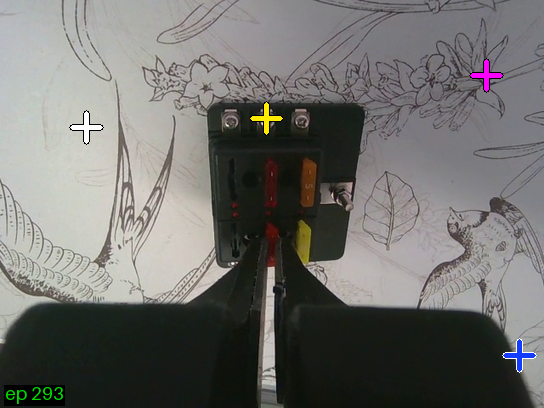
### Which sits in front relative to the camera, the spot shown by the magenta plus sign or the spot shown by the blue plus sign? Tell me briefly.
The spot shown by the magenta plus sign is nearer the lens.

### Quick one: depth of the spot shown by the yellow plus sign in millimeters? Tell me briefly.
About 139 mm.

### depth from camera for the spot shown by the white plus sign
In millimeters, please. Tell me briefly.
141 mm from the camera.

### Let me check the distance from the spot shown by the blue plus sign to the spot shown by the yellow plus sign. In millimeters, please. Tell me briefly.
roughly 290 mm

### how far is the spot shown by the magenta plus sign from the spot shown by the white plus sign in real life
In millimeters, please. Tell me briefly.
About 183 mm.

